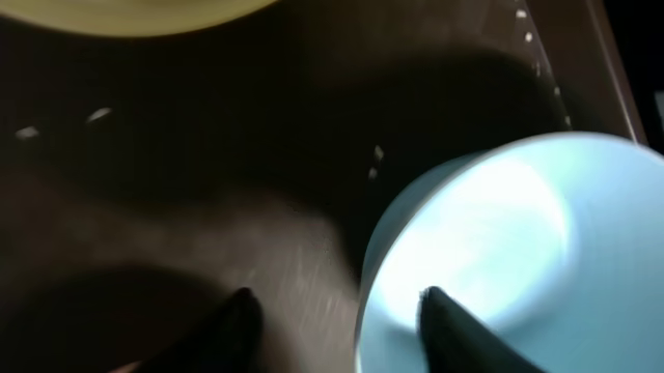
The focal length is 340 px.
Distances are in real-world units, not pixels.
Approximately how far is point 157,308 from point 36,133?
3.08 inches

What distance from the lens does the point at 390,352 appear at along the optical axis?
0.134 m

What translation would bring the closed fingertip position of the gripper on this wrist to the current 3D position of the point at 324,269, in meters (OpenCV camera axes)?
(-0.003, 0.001, 0.046)

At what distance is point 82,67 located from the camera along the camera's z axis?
0.115m

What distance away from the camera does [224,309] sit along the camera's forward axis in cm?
7.7

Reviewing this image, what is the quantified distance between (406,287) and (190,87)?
113 millimetres

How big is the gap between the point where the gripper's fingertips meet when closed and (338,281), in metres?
0.048

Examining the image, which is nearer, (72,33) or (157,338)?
(72,33)

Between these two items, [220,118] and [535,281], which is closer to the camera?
[220,118]

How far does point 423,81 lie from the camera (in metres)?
0.129

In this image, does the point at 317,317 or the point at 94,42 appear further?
the point at 317,317

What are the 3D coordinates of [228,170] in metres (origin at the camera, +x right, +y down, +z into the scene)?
(-0.040, -0.006, 0.128)

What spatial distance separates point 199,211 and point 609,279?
16.6 cm

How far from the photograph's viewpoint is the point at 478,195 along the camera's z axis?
0.442 ft

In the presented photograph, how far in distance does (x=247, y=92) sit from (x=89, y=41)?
5.5 cm

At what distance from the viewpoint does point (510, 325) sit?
0.489 feet

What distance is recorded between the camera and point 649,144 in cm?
13.6

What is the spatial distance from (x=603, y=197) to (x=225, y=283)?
151 millimetres

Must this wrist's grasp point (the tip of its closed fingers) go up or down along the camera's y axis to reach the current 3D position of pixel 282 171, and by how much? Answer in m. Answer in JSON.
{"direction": "up", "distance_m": 0.040}

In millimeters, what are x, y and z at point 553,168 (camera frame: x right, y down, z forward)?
(84, -7, 129)

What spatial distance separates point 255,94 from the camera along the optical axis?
0.406 ft

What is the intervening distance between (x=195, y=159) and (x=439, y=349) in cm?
10.2

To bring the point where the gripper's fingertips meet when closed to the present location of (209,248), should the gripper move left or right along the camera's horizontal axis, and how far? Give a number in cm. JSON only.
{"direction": "left", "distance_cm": 4.9}

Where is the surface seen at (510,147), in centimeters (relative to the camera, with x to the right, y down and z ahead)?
(6.9, -1.5, 13.1)

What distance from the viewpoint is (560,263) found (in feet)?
0.476
